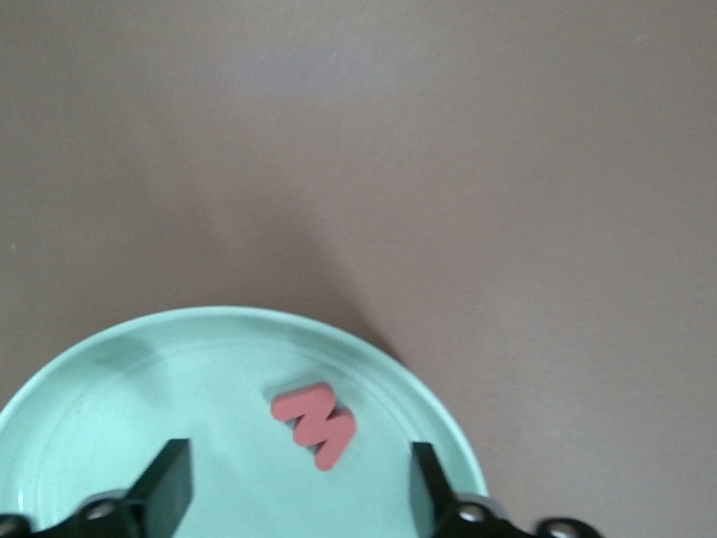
**Question:** My hand camera: how far up or down to the green plate seen at x=90, y=398 from my aim in centimeters? A rough figure will do. Answer in a sentence.
**Answer:** It's 2 centimeters up.

**Question:** lateral offset of the green plate seen at x=90, y=398 from the gripper fingers in centimeters? A rough figure will do. Answer in a sentence.
**Answer:** It comes to 8 centimeters left.

